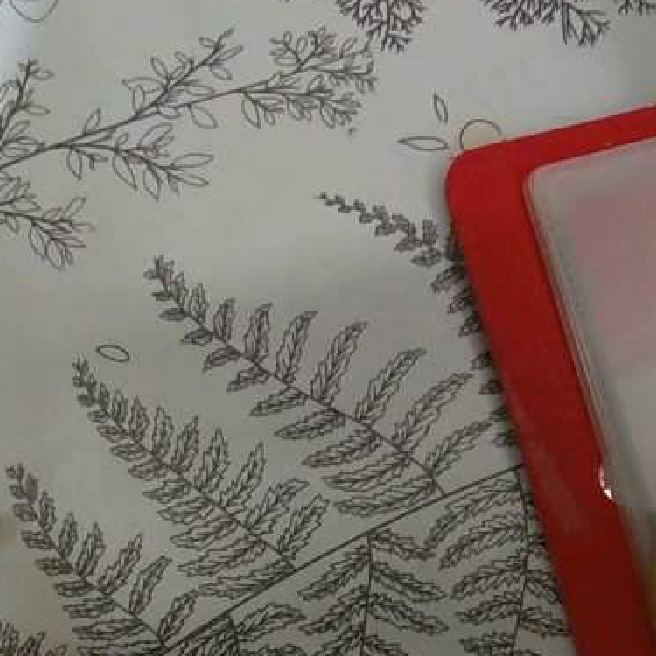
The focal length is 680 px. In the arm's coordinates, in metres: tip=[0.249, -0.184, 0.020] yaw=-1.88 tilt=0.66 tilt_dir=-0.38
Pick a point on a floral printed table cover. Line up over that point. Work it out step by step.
Floral printed table cover: pixel (200, 408)
Where the gripper would land: (312, 554)
Offset right in the image ≈ -0.017 m
Offset up in the image ≈ 0.021 m
Image right, in the arm's axes = (cos(yaw), sin(yaw)) = (cos(-1.88), sin(-1.88)) = (-0.304, -0.953)
Image up, in the arm's axes = (-sin(yaw), cos(yaw)) = (0.953, -0.304)
Move = offset right × image right + offset up × image up = -0.017 × (-0.304, -0.953) + 0.021 × (0.953, -0.304) = (0.025, 0.010) m
Target = tip + move = (0.249, -0.184) + (0.025, 0.010) = (0.274, -0.174) m
Distance to move = √(0.025² + 0.010²) = 0.027 m
Already lined up (within 0.02 m)? 0.027 ≥ 0.02, so no
